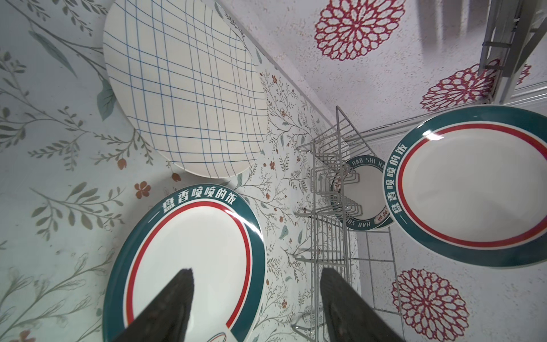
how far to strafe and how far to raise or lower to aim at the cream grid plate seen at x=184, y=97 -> 3.9 inches left, then 2.1 inches up
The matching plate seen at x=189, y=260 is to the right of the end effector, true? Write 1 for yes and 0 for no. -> 0
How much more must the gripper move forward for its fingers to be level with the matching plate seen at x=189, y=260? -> 3.6 inches
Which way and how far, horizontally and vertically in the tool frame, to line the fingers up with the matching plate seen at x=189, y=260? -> 3.3 inches left, then 4.0 inches down
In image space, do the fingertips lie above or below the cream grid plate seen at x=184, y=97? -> below
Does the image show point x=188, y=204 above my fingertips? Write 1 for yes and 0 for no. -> 1
